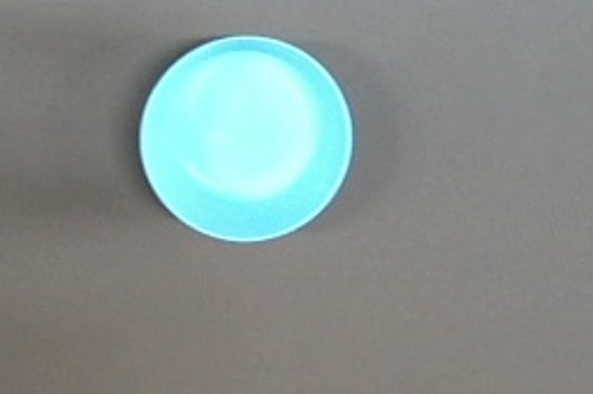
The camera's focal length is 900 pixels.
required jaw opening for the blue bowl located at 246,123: 12 cm
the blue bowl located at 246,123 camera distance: 55 cm
